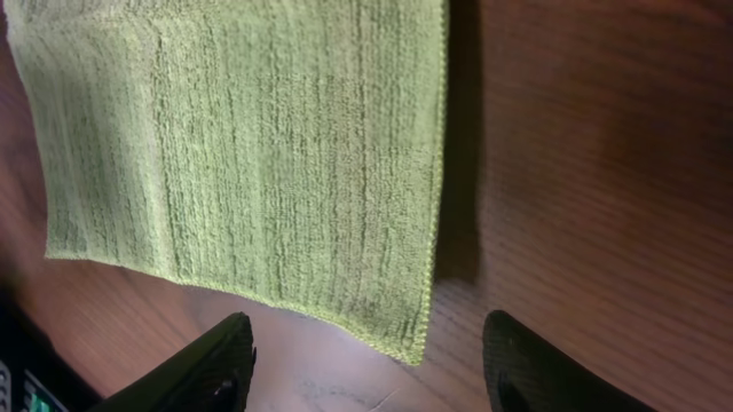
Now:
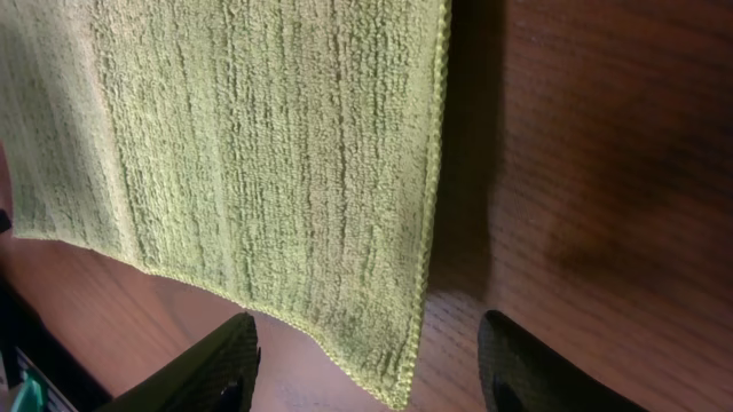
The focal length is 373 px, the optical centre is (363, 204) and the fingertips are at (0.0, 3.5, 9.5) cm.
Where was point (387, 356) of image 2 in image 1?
[405, 323]
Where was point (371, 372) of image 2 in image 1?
[393, 337]
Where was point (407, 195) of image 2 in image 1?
[416, 201]
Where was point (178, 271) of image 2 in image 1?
[209, 280]
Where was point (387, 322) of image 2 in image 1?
[402, 300]
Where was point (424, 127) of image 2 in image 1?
[429, 151]
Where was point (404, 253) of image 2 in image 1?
[415, 245]
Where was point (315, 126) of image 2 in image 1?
[342, 152]
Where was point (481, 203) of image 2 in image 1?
[470, 207]
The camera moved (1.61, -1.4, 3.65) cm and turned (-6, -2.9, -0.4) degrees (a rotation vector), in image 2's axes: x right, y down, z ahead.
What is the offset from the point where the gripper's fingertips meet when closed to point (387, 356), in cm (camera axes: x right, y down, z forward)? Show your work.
In image 1: (405, 323)
Lens distortion: small
Without the rotation = (405, 323) rotated by (6, 2.9, 0.4) degrees = (422, 282)
Shift in y = 282 - 356 = -74 px
Pixels from centre = 282 - 204 = 78 px
Depth = (focal length · move down - pixels from centre · move ahead) / shift = (373 · (-1.4) - 78 · 3.65) / (-74) = (-522.2 - 284.7) / (-74) = -806.9 / (-74) = 10.9 cm
Right of the camera = (x - centre x) · depth / focal length = (387 - 363) · 10.9 / 373 = 0.7 cm
Down from the camera = (y - centre y) · depth / focal length = (356 - 204) · 10.9 / 373 = 4.4 cm
From the fingertips = (right, down, depth) - fingertips = (0.7, 4.4, 10.9) - (0.0, 3.5, 9.5) = (0.7, 0.9, 1.4) cm
If I closed now, would that point be between the fingertips? maybe
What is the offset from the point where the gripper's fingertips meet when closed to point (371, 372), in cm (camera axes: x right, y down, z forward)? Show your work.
In image 1: (393, 337)
Lens distortion: small
Without the rotation = (393, 337) rotated by (6, 2.9, 0.4) degrees = (410, 295)
Shift in y = 295 - 372 = -77 px
Pixels from centre = 295 - 204 = 91 px
Depth = (focal length · move down - pixels from centre · move ahead) / shift = (373 · (-1.4) - 91 · 3.65) / (-77) = (-522.2 - 332.15) / (-77) = -854.35 / (-77) = 11.1 cm
Right of the camera = (x - centre x) · depth / focal length = (371 - 363) · 11.1 / 373 = 0.2 cm
Down from the camera = (y - centre y) · depth / focal length = (372 - 204) · 11.1 / 373 = 5.0 cm
From the fingertips = (right, down, depth) - fingertips = (0.2, 5.0, 11.1) - (0.0, 3.5, 9.5) = (0.2, 1.5, 1.6) cm
If I closed now, would that point be between the fingertips? no
